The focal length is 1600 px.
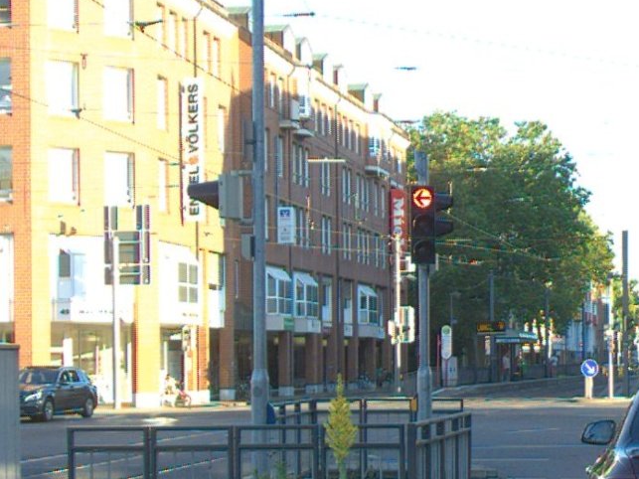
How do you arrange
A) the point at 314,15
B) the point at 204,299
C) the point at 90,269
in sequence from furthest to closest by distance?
the point at 204,299 > the point at 90,269 > the point at 314,15

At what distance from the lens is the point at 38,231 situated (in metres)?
64.3

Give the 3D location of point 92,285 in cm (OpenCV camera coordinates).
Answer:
(-888, 179, 6466)

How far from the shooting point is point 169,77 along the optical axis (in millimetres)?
69296

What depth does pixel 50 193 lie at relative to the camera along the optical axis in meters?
64.7

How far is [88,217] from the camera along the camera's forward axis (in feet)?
215

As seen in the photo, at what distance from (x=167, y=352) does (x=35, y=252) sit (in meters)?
14.1

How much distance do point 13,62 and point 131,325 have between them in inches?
426

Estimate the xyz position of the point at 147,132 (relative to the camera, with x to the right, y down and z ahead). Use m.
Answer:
(-6.95, -4.10, 67.04)

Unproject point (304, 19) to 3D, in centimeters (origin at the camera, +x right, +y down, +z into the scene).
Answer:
(-16, -254, 1989)

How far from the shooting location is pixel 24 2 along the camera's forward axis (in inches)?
2553

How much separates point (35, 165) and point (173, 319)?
8.43m

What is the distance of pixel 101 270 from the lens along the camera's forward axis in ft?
213

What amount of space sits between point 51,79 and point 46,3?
282 centimetres

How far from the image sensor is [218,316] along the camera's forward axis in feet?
246

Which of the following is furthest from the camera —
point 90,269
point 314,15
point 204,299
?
point 204,299

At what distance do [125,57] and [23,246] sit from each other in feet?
28.0

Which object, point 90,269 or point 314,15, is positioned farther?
point 90,269

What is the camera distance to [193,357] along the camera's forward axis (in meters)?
71.2

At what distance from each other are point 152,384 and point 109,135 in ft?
31.8

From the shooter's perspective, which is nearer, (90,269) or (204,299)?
(90,269)

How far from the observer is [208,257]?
73297 millimetres
